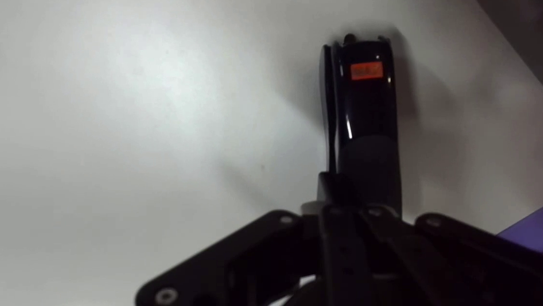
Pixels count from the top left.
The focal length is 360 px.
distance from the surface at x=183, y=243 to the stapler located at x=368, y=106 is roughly 17 cm
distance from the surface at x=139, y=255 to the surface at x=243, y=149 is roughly 12 cm
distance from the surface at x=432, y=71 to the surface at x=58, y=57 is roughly 23 cm
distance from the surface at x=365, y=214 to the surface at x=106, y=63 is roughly 18 cm
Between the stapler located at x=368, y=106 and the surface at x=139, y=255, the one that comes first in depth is the stapler located at x=368, y=106.
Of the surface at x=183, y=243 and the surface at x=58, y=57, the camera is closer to the surface at x=58, y=57.
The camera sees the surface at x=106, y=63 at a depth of 22 cm.
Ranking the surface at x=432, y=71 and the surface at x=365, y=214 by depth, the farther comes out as the surface at x=432, y=71.
